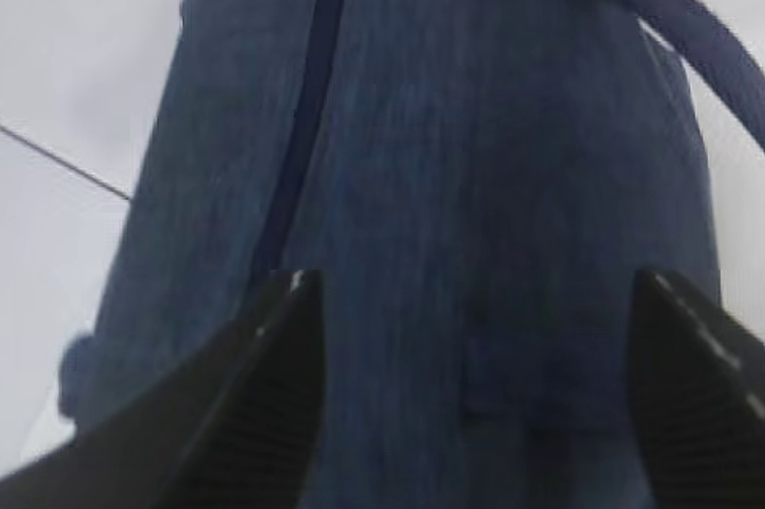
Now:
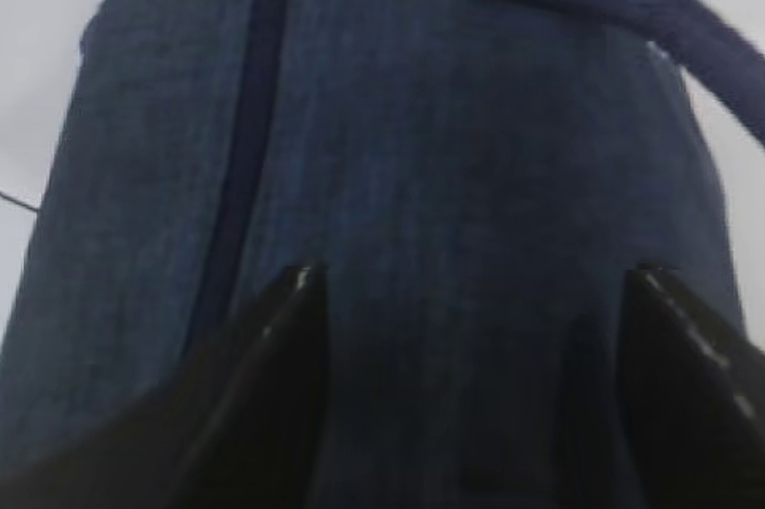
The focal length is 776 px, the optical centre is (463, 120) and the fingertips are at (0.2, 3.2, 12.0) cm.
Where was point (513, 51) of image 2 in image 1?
[521, 21]
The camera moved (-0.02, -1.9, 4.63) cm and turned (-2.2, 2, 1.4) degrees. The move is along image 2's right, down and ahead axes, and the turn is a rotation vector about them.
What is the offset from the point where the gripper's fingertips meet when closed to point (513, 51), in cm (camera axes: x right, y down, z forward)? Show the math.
Match in image 1: (521, 21)
Lens distortion: small
Without the rotation = (521, 21) rotated by (2.2, -2, -1.4) degrees = (491, -10)
Shift in y = -10 - 51 = -61 px
Pixels from centre = -10 - 120 = -130 px
Depth = (focal length * move down - pixels from centre * move ahead) / shift = (776 * (-1.9) - (-130) * 4.63) / (-61) = (-1474.4 - (-601.9)) / (-61) = -872.5 / (-61) = 14.3 cm
Right of the camera = (x - centre x) * depth / focal length = (513 - 463) * 14.3 / 776 = 0.9 cm
Down from the camera = (y - centre y) * depth / focal length = (51 - 120) * 14.3 / 776 = -1.3 cm
From the fingertips = (right, down, depth) - fingertips = (0.9, -1.3, 14.3) - (0.2, 3.2, 12.0) = (0.7, -4.5, 2.3) cm
If I closed now, would that point be between the fingertips? no
